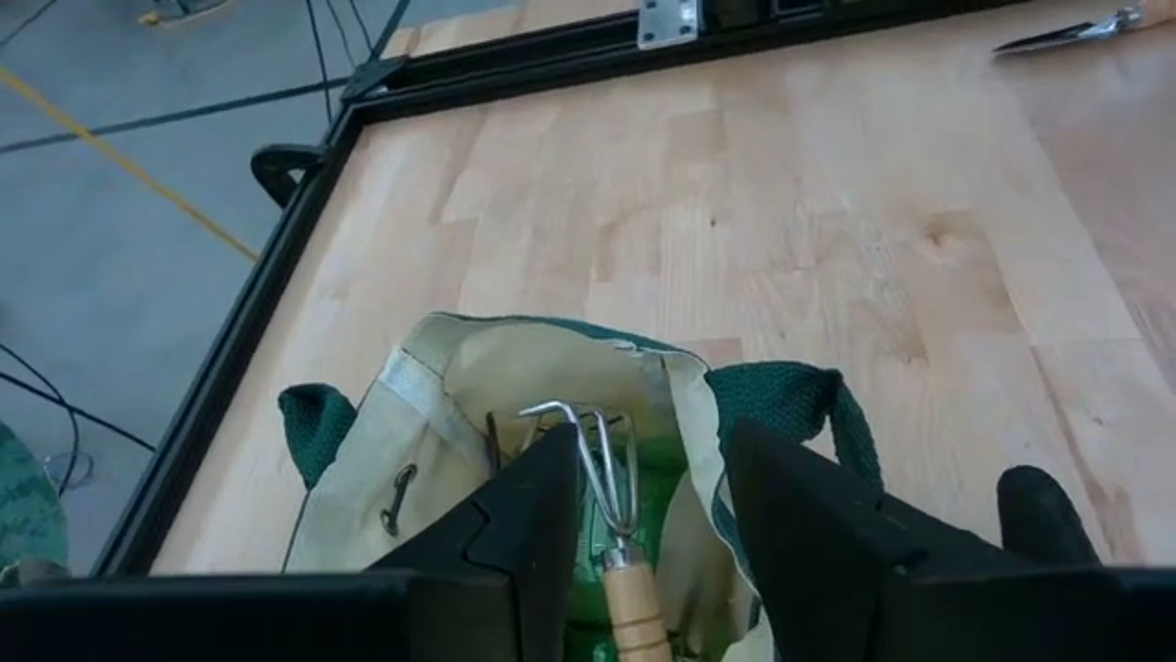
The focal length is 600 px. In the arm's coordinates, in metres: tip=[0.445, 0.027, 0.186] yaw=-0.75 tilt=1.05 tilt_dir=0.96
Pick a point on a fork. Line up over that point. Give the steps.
Fork: pixel (634, 602)
Spot straight below the gripper: (705, 602)
Offset right in the image: about -0.021 m
Offset up in the image: about -0.001 m
Image right, in the arm's axes = (cos(yaw), sin(yaw)) = (cos(-0.75), sin(-0.75)) = (0.732, -0.682)
Image up, in the arm's axes = (-sin(yaw), cos(yaw)) = (0.682, 0.732)
Move = offset right * image right + offset up * image up = -0.021 * (0.732, -0.682) + (-0.001) * (0.682, 0.732) = (-0.016, 0.014) m
New position = tip + move = (0.445, 0.027) + (-0.016, 0.014) = (0.429, 0.041) m
Distance to move = sqrt((-0.016)^2 + 0.014^2) = 0.021 m
Already lined up (within 0.02 m)? 0.021 >= 0.02, so no
